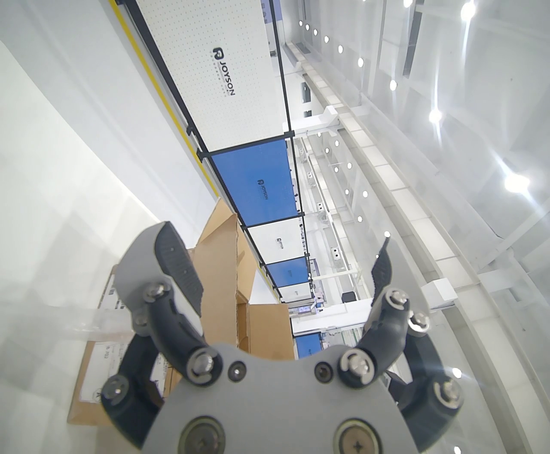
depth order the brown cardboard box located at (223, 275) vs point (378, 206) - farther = point (378, 206)
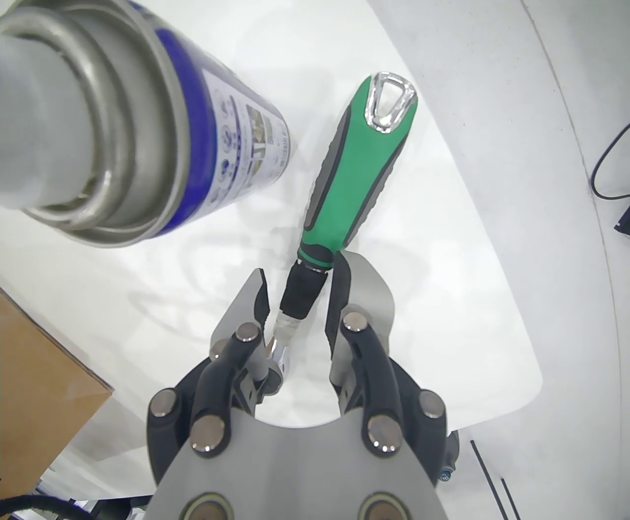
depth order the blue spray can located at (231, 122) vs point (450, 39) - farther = point (450, 39)
